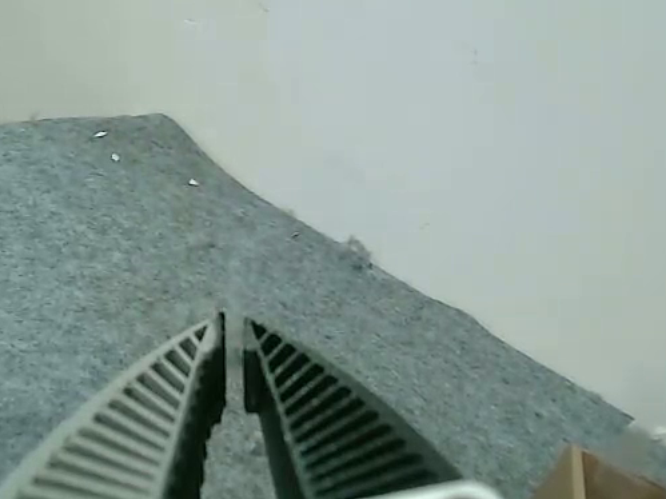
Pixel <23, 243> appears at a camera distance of 30 centimetres.
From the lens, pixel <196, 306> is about 32 centimetres away.
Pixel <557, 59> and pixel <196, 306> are 29 centimetres apart.
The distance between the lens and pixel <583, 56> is 41 centimetres.
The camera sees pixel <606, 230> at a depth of 44 centimetres.
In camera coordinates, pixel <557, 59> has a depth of 42 centimetres.
